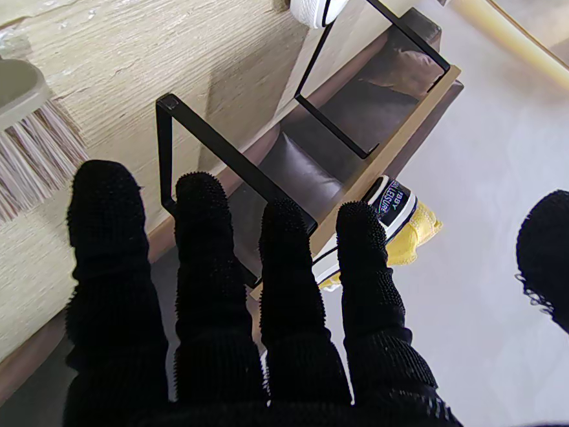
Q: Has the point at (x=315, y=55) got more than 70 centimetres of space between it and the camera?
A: no
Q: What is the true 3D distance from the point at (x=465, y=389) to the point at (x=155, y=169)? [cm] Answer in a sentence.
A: The 3D distance between the point at (x=465, y=389) and the point at (x=155, y=169) comes to 49 centimetres.
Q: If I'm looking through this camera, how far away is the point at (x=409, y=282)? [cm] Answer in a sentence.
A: The point at (x=409, y=282) sits 53 centimetres from the camera.
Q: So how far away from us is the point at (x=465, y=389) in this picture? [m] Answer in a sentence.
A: Looking through the camera, the point at (x=465, y=389) is about 0.48 metres away.
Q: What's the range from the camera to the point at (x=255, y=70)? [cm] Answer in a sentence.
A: The point at (x=255, y=70) is at a depth of 38 centimetres.
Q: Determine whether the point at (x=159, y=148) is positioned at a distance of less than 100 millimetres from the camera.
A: no
